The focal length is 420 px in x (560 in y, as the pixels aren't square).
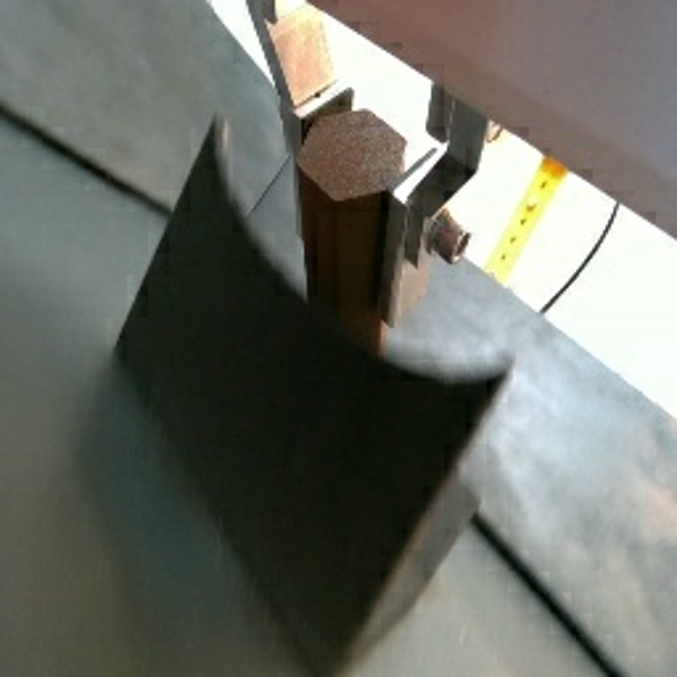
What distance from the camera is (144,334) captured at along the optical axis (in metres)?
0.151

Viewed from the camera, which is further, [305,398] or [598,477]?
[598,477]

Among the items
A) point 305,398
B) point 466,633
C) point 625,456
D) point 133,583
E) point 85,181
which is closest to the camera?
point 133,583

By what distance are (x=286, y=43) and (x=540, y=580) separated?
11.19 inches

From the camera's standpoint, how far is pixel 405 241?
11.2cm

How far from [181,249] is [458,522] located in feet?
0.458

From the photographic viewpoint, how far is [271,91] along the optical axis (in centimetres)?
53.8

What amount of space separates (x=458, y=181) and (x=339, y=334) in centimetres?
4.3

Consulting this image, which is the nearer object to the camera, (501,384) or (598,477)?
(501,384)

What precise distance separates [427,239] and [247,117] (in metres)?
0.432

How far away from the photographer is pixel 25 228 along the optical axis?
0.589 ft

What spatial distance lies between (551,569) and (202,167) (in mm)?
283

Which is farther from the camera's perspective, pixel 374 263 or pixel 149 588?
pixel 374 263

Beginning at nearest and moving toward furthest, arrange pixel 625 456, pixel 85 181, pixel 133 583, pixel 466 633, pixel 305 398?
pixel 133 583 < pixel 305 398 < pixel 466 633 < pixel 85 181 < pixel 625 456

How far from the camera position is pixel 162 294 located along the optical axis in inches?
5.87

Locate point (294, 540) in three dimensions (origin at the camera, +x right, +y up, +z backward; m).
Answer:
(-0.009, -0.040, -0.110)

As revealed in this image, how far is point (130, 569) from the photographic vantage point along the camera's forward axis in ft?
0.300

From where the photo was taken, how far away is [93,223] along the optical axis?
244mm

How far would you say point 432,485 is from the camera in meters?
0.095

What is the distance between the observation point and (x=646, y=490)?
0.313 metres

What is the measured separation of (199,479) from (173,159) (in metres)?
0.322

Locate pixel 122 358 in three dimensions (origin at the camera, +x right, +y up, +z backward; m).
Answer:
(-0.078, -0.005, -0.155)

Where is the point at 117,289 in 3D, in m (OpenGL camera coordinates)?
(-0.102, 0.019, -0.198)
